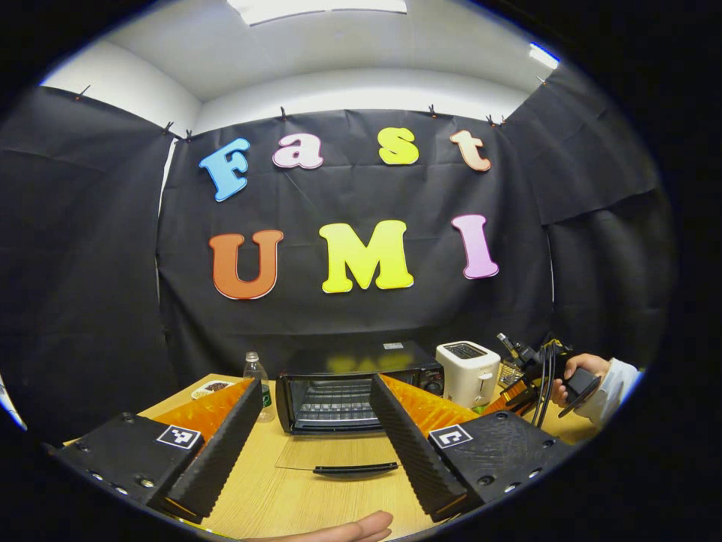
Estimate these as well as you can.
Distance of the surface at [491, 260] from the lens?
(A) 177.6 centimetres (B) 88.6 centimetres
B
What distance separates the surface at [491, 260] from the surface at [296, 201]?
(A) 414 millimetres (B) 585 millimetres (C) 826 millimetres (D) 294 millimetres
C
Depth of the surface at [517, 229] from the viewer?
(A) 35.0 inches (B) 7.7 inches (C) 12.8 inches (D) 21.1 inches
A
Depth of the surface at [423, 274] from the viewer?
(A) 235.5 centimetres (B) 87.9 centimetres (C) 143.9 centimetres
B
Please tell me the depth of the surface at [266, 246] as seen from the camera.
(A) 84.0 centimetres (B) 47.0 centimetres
A
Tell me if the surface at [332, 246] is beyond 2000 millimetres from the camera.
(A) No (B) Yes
A
